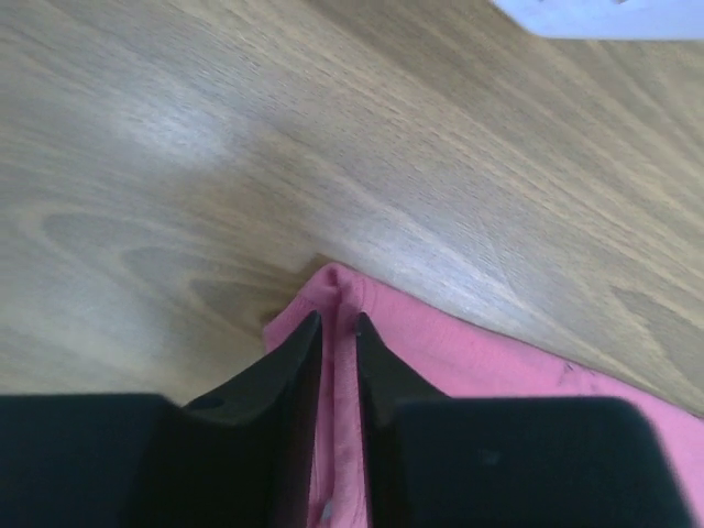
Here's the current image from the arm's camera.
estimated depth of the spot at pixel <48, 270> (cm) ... 14.0
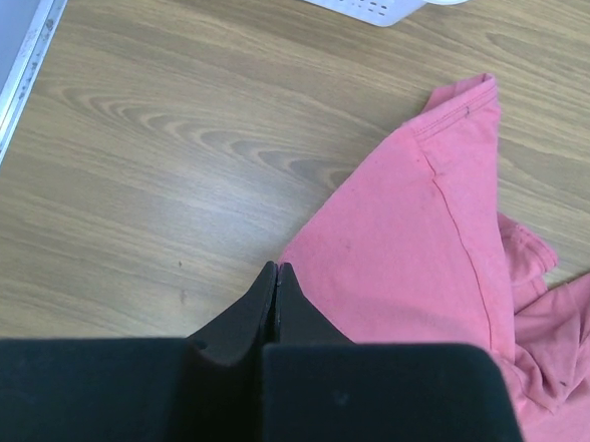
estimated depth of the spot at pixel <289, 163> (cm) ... 32.9
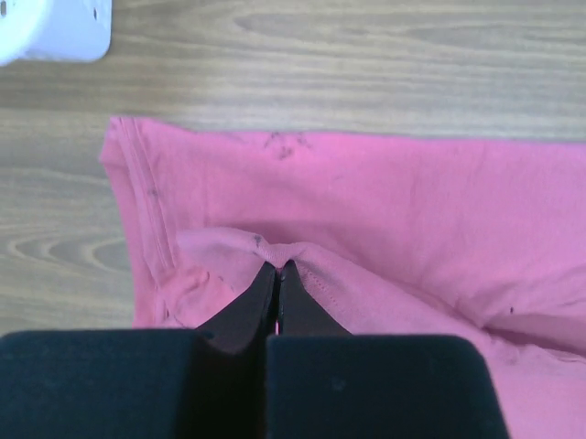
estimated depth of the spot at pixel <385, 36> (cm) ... 23.3
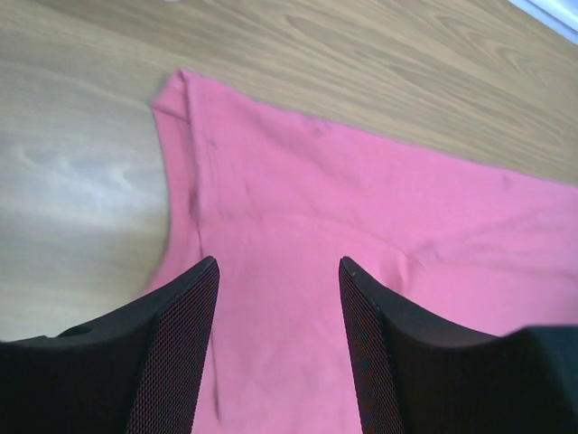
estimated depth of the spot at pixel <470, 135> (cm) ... 39.3
